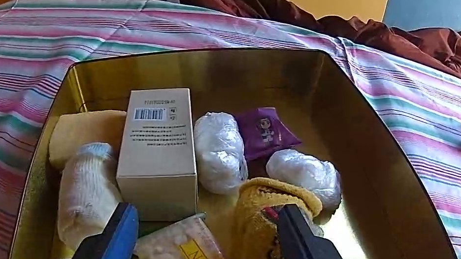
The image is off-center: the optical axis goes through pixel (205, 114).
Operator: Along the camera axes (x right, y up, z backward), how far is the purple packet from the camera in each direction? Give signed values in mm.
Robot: 48, -4, -248
